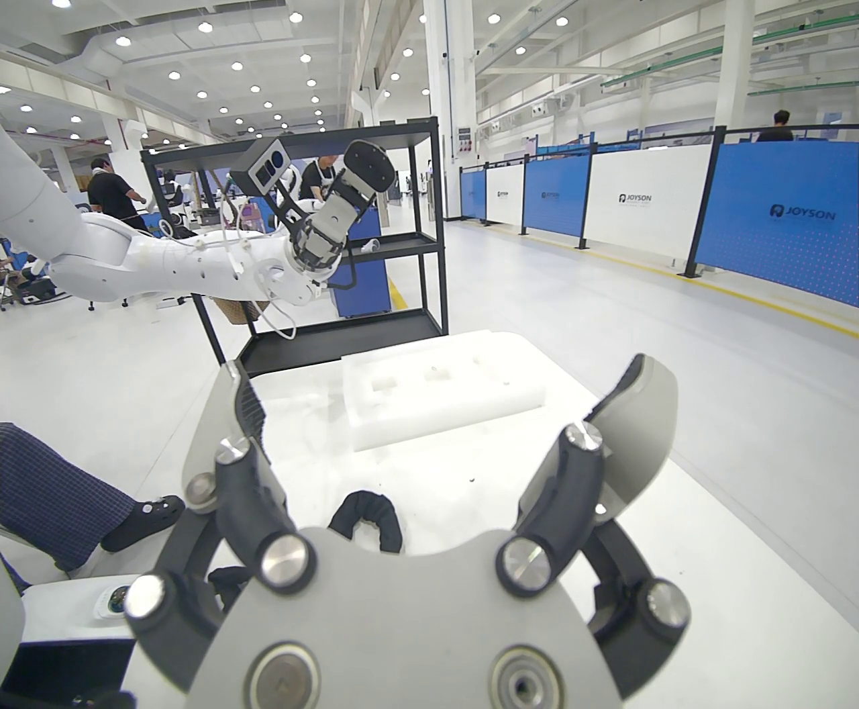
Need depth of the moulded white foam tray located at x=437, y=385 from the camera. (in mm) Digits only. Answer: 509
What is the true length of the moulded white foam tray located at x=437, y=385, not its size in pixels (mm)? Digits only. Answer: 293
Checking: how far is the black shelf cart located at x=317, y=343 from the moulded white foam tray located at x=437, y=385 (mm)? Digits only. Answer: 704
